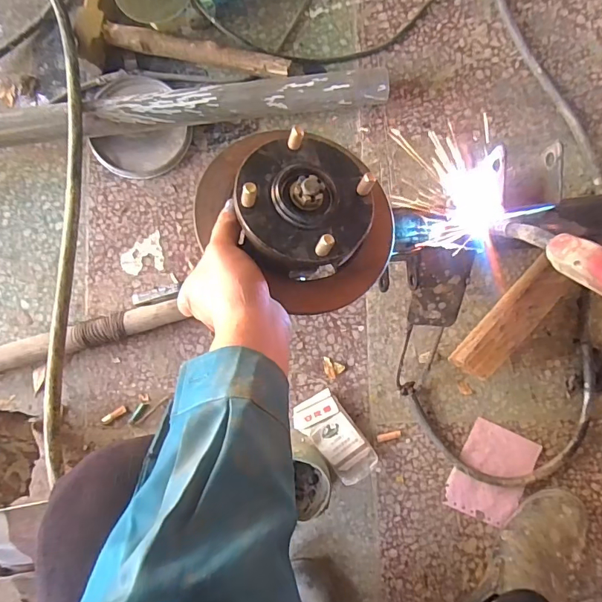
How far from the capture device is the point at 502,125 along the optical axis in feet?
2.152

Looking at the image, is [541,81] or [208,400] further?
[541,81]

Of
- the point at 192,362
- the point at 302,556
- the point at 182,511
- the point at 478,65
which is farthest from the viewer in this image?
the point at 478,65

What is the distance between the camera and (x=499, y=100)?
65.7cm

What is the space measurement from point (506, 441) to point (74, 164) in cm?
68.0

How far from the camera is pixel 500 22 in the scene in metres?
0.666

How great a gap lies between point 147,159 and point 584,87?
66.4 cm

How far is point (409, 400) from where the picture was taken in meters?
0.614

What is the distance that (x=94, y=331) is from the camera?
1.975 feet

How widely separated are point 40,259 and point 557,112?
2.598 ft

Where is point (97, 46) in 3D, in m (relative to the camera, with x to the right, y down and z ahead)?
(-0.295, -0.369, 0.640)

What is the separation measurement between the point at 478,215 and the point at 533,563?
1.411 ft

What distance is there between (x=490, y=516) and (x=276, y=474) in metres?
0.463

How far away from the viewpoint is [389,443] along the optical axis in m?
0.615

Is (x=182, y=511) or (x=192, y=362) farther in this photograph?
(x=192, y=362)

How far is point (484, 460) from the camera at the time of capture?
60.8 centimetres

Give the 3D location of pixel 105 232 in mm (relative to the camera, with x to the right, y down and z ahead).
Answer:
(-288, -100, 650)

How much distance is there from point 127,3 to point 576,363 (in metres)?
0.781

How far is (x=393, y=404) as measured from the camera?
2.032 feet

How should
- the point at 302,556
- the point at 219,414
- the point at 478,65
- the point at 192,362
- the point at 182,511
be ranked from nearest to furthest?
the point at 182,511 → the point at 219,414 → the point at 192,362 → the point at 302,556 → the point at 478,65

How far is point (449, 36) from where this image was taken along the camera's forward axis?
2.190 feet

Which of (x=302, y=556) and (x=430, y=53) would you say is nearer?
(x=302, y=556)

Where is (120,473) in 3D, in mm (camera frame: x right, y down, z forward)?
(-123, 118, 302)
